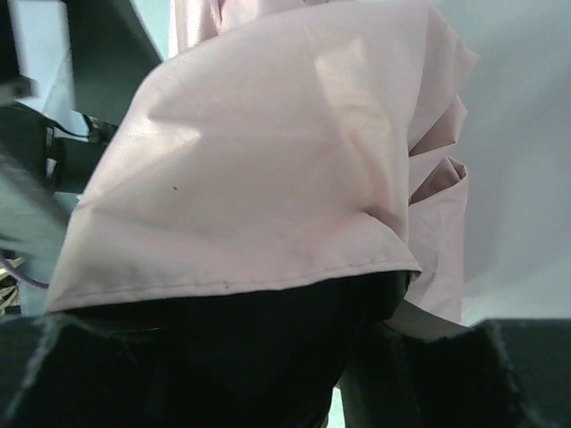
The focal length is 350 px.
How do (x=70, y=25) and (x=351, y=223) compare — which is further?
(x=70, y=25)

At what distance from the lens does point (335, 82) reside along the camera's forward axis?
0.075 m

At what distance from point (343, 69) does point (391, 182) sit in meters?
0.027

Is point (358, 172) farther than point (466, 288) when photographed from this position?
No

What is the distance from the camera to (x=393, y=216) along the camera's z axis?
0.266 feet

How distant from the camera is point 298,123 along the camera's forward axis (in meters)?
0.075

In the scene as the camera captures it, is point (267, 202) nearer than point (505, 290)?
Yes

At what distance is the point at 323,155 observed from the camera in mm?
77

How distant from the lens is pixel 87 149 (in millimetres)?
395

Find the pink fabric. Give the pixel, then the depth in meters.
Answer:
(268, 160), 0.073 meters

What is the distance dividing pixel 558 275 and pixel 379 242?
0.123m

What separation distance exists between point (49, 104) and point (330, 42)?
2.448ft

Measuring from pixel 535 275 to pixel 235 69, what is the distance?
158 mm

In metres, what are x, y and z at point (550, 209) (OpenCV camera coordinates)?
(0.116, -0.003, 0.153)

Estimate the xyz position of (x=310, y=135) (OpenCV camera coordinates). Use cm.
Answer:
(0.5, -1.7, 7.5)

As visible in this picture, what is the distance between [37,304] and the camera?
0.629 metres

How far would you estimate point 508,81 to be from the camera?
167 mm

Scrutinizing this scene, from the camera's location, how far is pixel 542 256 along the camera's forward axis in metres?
0.154
